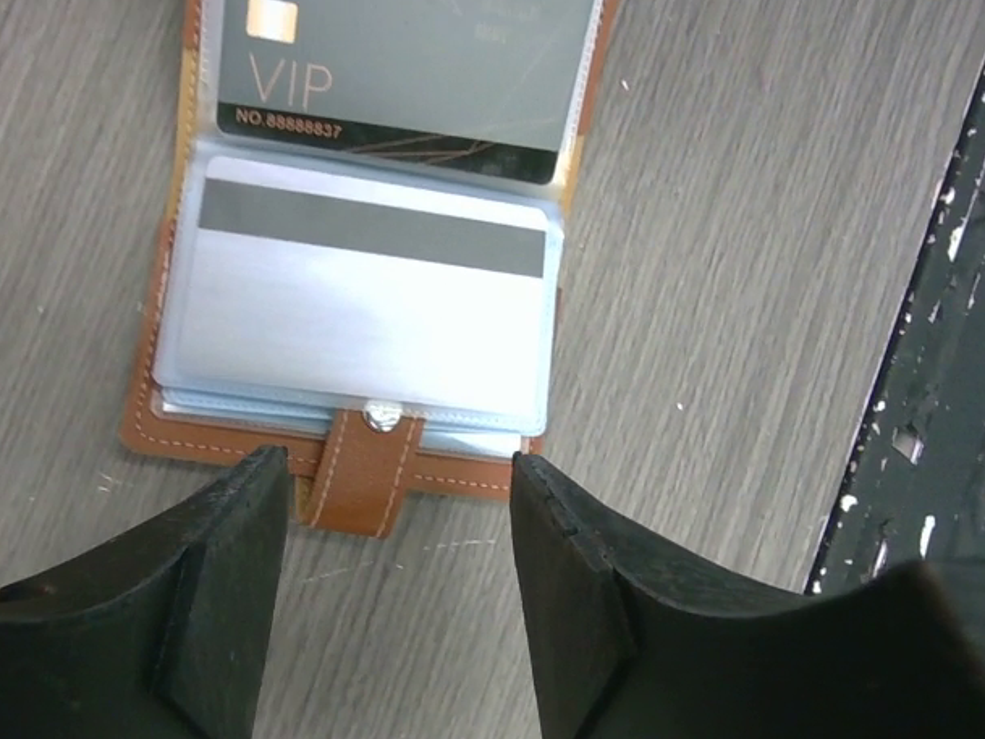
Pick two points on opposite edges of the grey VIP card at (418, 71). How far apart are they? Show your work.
Actual size ≈ 8.5 cm
Opposite edges: (220, 54), (574, 86)
Apparent size = √((574 - 220)² + (86 - 54)²) = 355 px
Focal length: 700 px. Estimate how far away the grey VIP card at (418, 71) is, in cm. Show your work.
Distance from the camera = focal length × actual size / apparent size = 700 × 8.5 / 355 = 16.8 cm
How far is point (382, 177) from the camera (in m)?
0.173
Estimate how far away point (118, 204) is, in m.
0.174
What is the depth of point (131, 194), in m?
0.175
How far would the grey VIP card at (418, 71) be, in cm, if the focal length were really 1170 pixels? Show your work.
Distance from the camera = focal length × actual size / apparent size = 1170 × 8.5 / 355 = 28.0 cm
